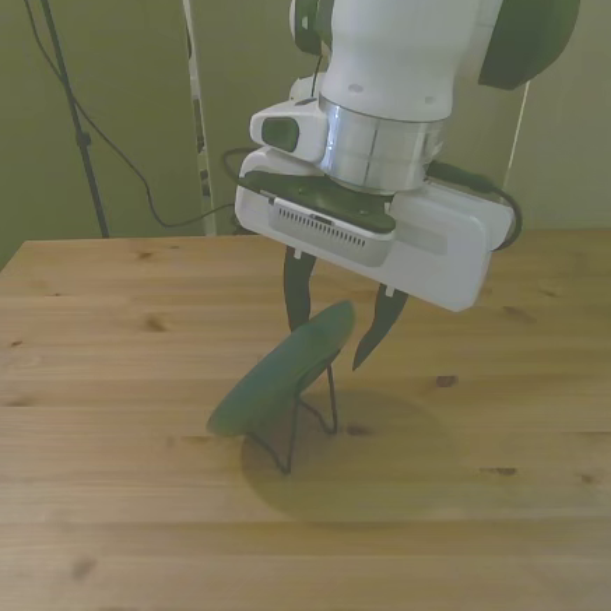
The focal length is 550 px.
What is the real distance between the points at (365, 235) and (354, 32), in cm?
13.8
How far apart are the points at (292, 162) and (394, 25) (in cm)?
11.7
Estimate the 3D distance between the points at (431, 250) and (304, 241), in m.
0.099
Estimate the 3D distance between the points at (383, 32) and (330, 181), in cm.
10.6
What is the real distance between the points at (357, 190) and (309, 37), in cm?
46.5
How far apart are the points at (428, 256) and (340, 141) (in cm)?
10.1
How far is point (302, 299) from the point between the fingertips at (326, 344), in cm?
4.7
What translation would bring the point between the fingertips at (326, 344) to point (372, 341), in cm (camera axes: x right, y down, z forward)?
3.3, -0.8, -4.2
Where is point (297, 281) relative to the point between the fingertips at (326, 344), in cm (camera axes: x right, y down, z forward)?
-2.7, -5.6, -2.8
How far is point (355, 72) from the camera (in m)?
0.328
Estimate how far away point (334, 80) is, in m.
0.343
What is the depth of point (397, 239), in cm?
38.5
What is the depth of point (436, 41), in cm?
30.6
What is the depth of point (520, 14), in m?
0.364
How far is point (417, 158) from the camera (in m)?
0.347
